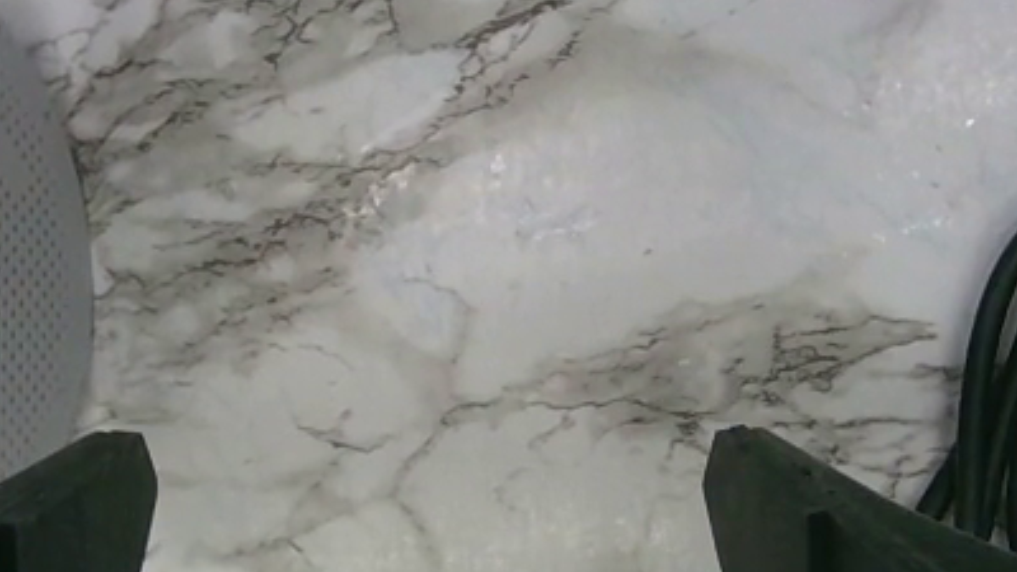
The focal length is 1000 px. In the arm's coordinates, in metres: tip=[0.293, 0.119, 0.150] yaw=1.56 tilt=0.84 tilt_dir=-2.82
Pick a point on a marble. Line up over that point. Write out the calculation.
Marble: pixel (570, 90)
Going straight down, the gripper lands at: (617, 351)
Error right in the picture ≈ -0.013 m
Error up in the picture ≈ 0.073 m
Picture right, in the arm's axes = (cos(yaw), sin(yaw)) = (cos(1.56), sin(1.56)) = (0.011, 1.000)
Picture up, in the arm's axes = (-sin(yaw), cos(yaw)) = (-1.000, 0.011)
Move = error right · picture right + error up · picture up = -0.013 · (0.011, 1.000) + 0.073 · (-1.000, 0.011) = (-0.073, -0.012) m
Goal = tip + move = (0.293, 0.119) + (-0.073, -0.012) = (0.220, 0.107) m
Distance to move = √((-0.073)² + (-0.012)²) = 0.074 m
Lined up to begin with (within 0.02 m)? 0.074 ≥ 0.02, so no
